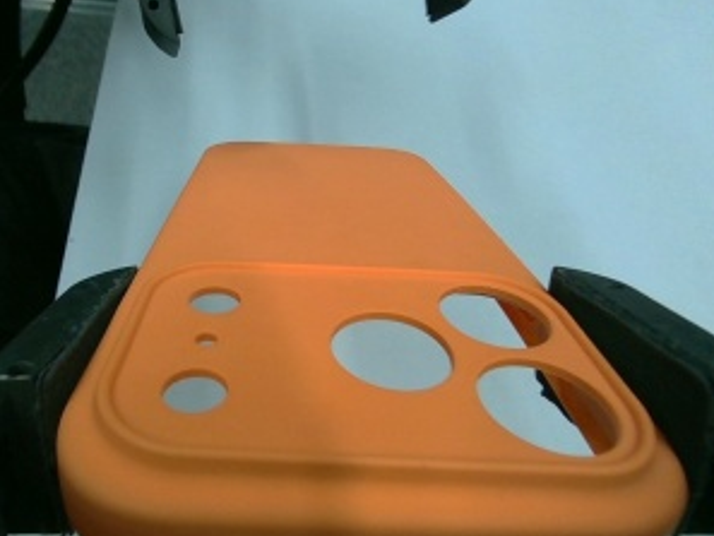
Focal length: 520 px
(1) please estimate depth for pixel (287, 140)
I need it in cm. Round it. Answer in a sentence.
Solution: The camera is separated from pixel (287, 140) by 29 centimeters.
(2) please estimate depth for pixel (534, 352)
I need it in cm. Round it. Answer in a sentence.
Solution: The camera is separated from pixel (534, 352) by 8 centimeters.
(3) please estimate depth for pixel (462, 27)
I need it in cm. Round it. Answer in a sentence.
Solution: The camera is separated from pixel (462, 27) by 39 centimeters.
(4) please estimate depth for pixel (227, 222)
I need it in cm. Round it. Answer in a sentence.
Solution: The camera is separated from pixel (227, 222) by 10 centimeters.
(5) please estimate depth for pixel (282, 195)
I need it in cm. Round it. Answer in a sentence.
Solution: The camera is separated from pixel (282, 195) by 12 centimeters.
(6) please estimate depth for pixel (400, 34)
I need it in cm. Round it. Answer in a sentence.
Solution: The camera is separated from pixel (400, 34) by 36 centimeters.
